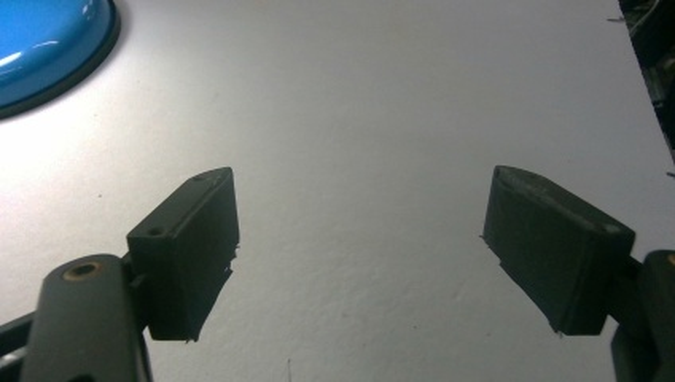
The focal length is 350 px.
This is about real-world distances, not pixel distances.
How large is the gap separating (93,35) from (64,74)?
3.2cm

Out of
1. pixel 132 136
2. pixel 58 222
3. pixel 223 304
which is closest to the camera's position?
pixel 223 304

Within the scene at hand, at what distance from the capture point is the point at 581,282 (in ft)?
0.227

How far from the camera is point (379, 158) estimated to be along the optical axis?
7.05 inches

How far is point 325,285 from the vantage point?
147 mm

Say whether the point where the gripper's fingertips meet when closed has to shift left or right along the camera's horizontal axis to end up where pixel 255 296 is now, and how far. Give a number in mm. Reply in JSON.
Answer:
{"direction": "left", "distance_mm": 43}

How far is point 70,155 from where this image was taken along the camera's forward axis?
0.188m

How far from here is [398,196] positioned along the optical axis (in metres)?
0.168

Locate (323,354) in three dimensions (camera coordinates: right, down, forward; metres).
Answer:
(-0.005, 0.063, 0.133)

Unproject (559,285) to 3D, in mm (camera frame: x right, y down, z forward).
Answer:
(48, 20, 74)

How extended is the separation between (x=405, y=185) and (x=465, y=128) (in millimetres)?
51

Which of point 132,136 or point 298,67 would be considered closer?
point 132,136

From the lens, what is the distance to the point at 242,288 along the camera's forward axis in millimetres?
147

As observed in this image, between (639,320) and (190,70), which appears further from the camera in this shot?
(190,70)

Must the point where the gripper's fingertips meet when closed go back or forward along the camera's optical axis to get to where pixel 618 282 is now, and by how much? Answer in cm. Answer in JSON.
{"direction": "back", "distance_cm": 4.6}

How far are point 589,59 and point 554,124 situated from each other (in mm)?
65

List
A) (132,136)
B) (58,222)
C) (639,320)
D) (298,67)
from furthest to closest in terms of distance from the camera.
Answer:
(298,67) > (132,136) > (58,222) > (639,320)

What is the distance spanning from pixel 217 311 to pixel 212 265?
0.237 ft

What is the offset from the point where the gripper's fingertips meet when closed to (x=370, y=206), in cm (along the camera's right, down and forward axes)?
(0.7, 0.1, 5.3)

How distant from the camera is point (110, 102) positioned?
20.8 cm

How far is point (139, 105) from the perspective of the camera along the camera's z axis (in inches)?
8.06

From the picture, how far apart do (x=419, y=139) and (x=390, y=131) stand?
16 mm

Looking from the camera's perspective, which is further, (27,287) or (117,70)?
(117,70)

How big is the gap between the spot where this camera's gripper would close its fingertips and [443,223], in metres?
0.063

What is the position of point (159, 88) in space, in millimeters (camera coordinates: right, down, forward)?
(-108, -63, 211)

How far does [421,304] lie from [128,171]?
16.0 centimetres

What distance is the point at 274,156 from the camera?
18.1cm
